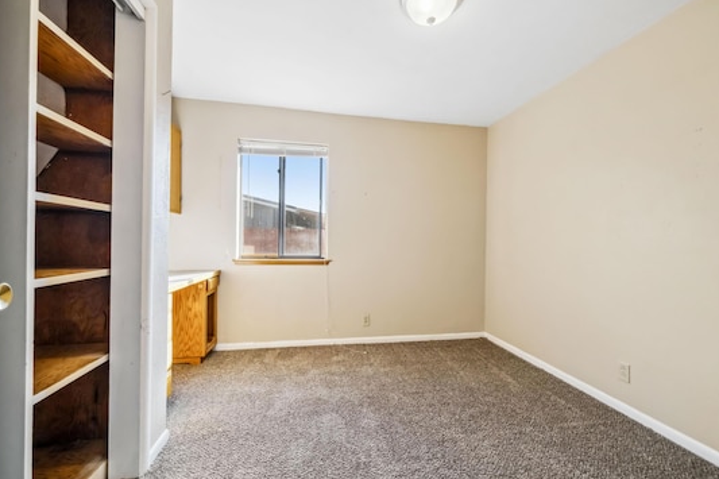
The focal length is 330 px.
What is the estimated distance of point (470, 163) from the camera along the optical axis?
3.41 metres

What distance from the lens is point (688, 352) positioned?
63.2 inches

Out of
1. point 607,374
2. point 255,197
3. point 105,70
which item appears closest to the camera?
point 105,70

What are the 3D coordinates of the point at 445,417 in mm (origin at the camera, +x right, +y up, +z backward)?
(515, -1053, -1910)

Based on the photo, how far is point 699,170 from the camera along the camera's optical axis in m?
1.57

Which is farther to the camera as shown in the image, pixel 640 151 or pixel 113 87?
pixel 640 151

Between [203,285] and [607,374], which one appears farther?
[203,285]

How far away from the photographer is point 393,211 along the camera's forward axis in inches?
130

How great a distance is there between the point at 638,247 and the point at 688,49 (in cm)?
106

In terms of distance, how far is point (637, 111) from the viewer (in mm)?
1868

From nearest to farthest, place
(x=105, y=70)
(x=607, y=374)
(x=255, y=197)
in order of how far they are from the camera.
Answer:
(x=105, y=70) → (x=607, y=374) → (x=255, y=197)

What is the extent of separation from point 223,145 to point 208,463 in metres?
2.48

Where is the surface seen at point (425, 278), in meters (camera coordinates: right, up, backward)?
(0.69, -0.40, -3.35)

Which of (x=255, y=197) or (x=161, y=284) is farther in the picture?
(x=255, y=197)

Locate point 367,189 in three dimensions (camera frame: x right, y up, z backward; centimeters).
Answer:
(9, 50, -325)

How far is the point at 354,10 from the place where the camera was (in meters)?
1.77

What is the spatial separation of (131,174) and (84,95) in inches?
17.1

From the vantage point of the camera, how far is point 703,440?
154cm

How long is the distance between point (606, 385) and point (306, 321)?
94.2 inches

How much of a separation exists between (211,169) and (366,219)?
1505 mm

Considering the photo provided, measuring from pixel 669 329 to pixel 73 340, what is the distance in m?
2.93

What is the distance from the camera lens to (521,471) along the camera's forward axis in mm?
1452

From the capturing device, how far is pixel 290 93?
2788 millimetres
